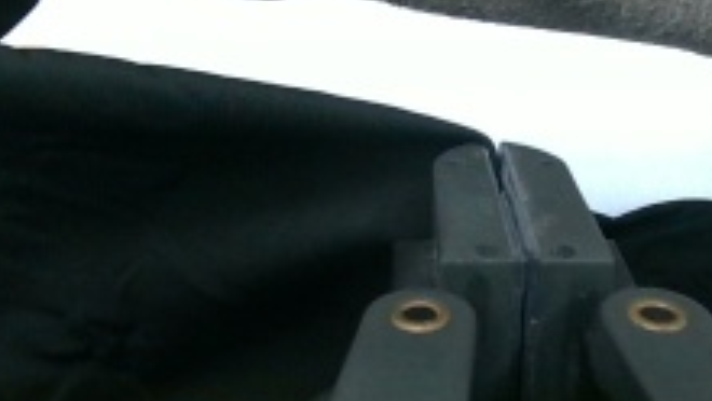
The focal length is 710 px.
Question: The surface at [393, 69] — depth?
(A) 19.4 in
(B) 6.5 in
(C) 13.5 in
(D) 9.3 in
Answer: C

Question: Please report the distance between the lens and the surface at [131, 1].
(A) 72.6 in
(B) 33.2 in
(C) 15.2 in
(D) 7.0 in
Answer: C

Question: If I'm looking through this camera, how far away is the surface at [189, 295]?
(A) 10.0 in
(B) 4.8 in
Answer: A

